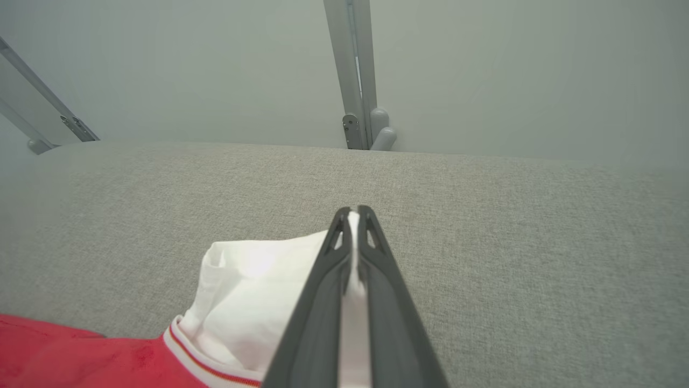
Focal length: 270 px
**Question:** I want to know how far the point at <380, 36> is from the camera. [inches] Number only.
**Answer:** 15.6

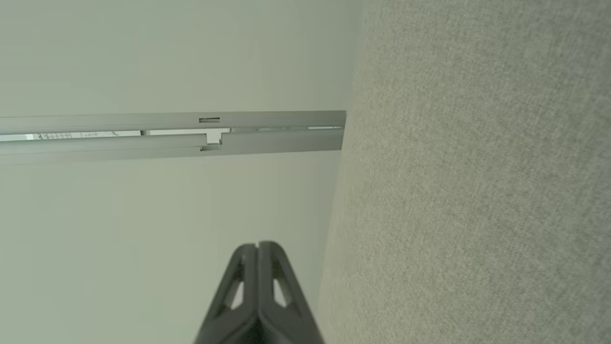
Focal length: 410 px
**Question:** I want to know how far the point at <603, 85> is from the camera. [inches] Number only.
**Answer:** 6.2

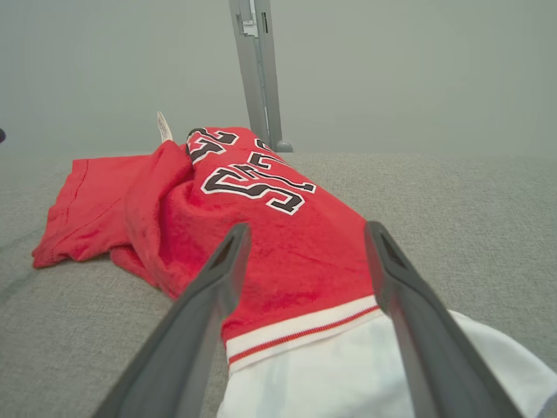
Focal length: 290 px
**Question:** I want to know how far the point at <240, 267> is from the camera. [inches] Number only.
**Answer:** 3.8

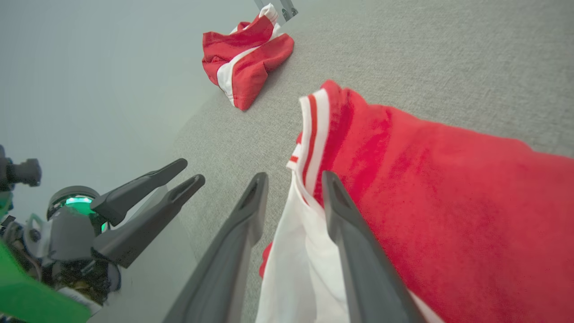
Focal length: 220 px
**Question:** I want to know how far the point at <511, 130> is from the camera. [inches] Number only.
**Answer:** 5.2

